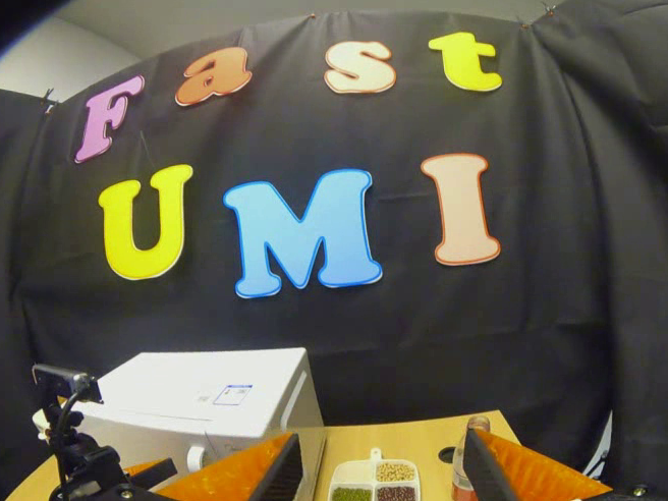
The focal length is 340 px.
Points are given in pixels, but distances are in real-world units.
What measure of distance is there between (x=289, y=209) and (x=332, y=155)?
17.2cm

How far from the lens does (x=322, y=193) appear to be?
0.726 metres

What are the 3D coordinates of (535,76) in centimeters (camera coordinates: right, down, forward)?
(52.2, -59.5, 65.7)

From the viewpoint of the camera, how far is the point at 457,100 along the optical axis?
70.8 centimetres

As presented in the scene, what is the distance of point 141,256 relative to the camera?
2.427 feet

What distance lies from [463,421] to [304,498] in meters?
0.404

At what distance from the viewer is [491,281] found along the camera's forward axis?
0.684 metres

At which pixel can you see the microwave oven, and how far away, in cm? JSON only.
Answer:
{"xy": [207, 405], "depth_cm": 37.4}

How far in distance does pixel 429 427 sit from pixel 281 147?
0.796 meters

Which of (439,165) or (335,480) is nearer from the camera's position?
(335,480)

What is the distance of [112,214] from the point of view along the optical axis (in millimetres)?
744

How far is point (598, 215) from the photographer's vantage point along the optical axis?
54.9 cm

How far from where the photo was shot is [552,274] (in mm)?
639

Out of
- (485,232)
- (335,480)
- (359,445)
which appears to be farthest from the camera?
(485,232)

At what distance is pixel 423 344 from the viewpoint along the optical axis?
69.2 centimetres

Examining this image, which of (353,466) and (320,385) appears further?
(320,385)

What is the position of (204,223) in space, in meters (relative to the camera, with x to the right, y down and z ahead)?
(-0.314, -0.082, 0.741)

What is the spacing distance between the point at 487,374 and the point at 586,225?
479 millimetres

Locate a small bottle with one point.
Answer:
[463,482]
